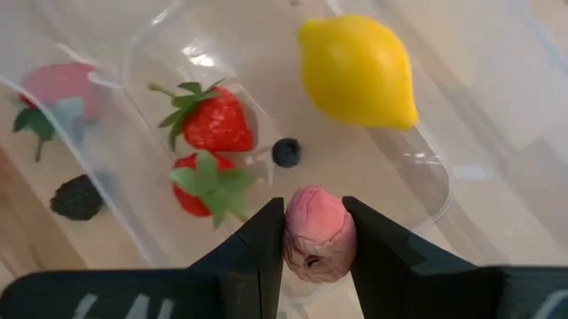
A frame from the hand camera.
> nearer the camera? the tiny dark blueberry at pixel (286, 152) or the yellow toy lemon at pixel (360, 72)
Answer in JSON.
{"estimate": "yellow toy lemon"}
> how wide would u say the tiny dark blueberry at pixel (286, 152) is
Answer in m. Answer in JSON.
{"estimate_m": 0.015}
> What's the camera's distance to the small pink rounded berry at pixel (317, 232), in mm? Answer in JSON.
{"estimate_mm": 82}
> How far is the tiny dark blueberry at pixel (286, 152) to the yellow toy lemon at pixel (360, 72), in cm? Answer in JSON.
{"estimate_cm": 5.4}
